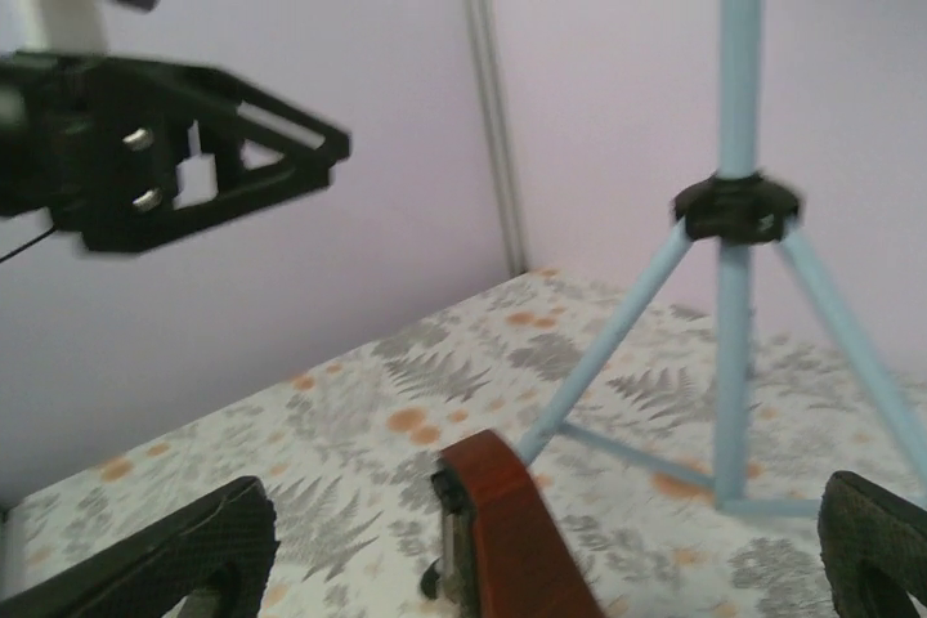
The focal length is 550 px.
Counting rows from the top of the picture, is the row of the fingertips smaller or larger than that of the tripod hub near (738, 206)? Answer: larger
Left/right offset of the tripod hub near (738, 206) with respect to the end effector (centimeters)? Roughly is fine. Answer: right by 9 centimeters
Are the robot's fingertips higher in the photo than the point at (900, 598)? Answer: yes
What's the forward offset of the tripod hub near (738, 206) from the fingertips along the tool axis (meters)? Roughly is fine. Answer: 0.20 meters
